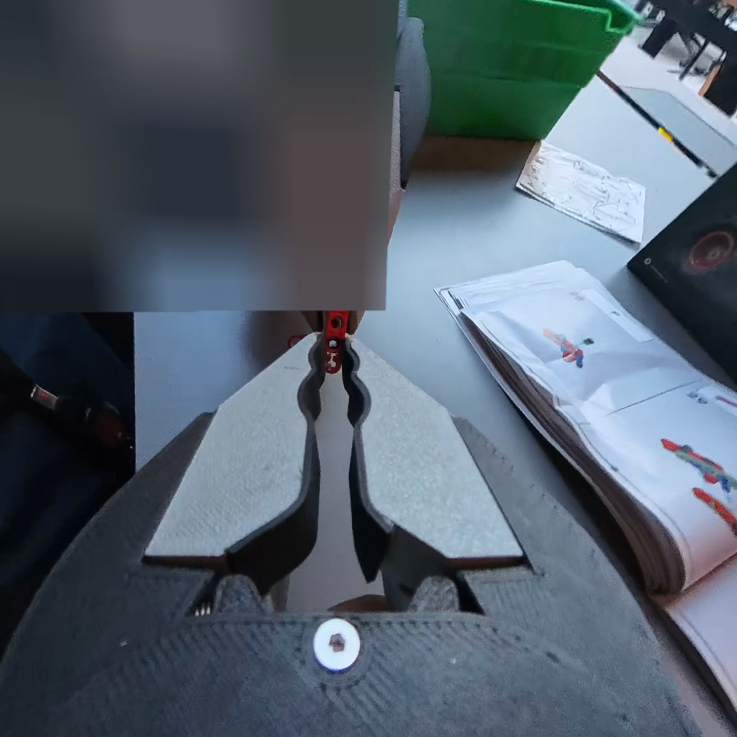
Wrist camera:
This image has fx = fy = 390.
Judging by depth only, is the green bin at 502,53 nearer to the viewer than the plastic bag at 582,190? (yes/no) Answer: Yes.
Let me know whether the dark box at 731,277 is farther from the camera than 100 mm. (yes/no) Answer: Yes.
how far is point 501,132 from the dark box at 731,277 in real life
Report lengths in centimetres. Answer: 23.3 cm.
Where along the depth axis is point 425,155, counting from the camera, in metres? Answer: 0.354 m.
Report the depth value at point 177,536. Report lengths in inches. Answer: 2.5 in.
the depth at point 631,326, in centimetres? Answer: 27.9 cm.
